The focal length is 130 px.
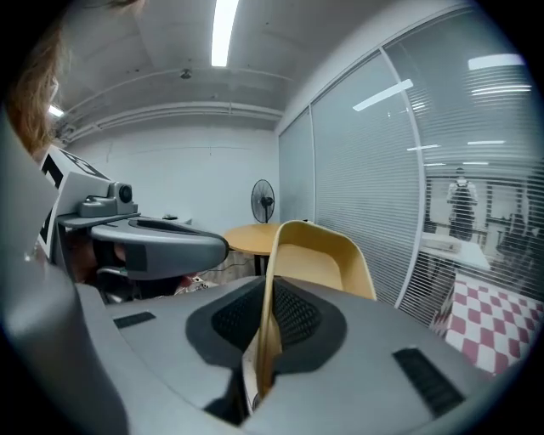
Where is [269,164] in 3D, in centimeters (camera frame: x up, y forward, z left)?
(105.4, 256.4, 6.0)

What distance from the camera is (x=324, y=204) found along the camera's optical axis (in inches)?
53.47

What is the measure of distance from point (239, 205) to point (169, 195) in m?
1.367

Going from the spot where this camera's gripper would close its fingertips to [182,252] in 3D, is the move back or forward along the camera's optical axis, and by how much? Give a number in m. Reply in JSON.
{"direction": "back", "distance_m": 0.031}

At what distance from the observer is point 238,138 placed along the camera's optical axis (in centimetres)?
232.6

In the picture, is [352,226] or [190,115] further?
[190,115]

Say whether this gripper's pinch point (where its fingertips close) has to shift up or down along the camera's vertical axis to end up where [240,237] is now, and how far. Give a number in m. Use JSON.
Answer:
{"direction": "down", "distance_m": 0.152}

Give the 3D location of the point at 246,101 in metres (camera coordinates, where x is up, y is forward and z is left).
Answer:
(2.174, 1.960, 0.493)

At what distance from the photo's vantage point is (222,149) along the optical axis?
7.385 ft

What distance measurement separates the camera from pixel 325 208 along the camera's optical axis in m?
1.354

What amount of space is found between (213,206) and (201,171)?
0.719m

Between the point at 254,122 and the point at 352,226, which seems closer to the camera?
the point at 352,226

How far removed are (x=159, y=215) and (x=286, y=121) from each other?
115.17 inches

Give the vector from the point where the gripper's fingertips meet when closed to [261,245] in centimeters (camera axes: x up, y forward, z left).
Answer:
(-18.0, 84.1, 7.9)

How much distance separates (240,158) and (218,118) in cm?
100.2

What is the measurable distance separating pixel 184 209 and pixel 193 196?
293 millimetres

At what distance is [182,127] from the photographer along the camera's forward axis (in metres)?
1.928

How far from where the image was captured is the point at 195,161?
211.4 cm

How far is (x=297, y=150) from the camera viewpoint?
1.767 m

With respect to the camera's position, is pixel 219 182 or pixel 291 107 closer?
pixel 291 107

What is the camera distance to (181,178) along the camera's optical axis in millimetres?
2066

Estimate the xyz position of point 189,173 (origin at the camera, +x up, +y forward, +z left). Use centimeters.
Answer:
(77.7, 211.1, 155.4)

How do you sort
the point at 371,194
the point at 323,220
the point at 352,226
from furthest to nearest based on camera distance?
the point at 323,220, the point at 352,226, the point at 371,194

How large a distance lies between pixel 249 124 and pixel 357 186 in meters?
2.503

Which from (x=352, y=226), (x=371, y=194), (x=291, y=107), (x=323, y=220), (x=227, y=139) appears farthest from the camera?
(x=227, y=139)

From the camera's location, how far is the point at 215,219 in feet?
7.772

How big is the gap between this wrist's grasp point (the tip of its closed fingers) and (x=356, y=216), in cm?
112.8
